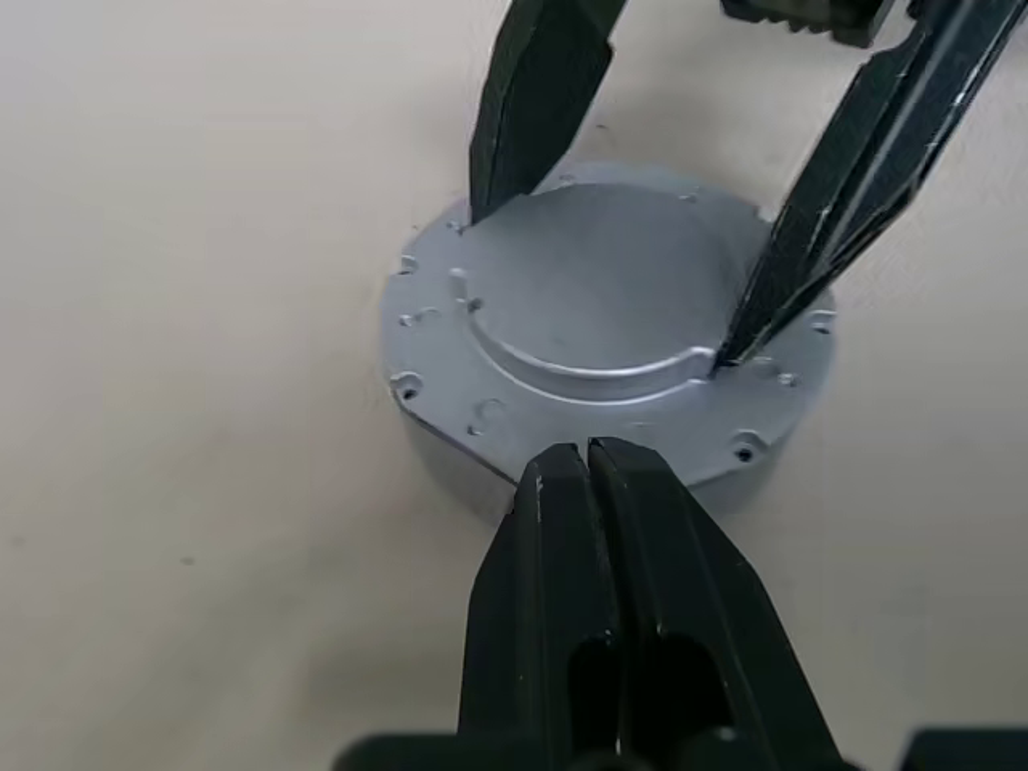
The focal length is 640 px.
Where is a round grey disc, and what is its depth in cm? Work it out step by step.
Location: (566, 320)
Edge pixels: (382, 316), (830, 328)
Size in the image = √((830 - 382)² + (328 - 316)²) = 448 px
True size ≈ 8.9 cm
Distance from the camera = focal length × true size / size in the image = 640 × 8.9 / 448 = 12.7 cm
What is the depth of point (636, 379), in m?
0.12
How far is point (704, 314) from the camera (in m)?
0.12
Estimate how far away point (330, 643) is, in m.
0.11
